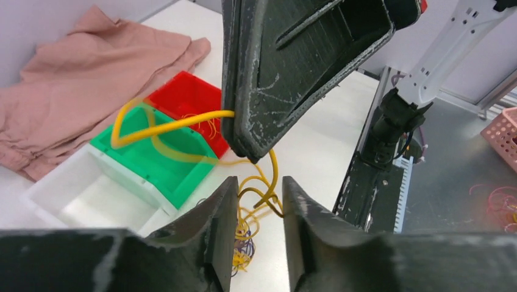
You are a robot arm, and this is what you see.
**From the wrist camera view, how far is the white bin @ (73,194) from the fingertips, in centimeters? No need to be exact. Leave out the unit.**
44

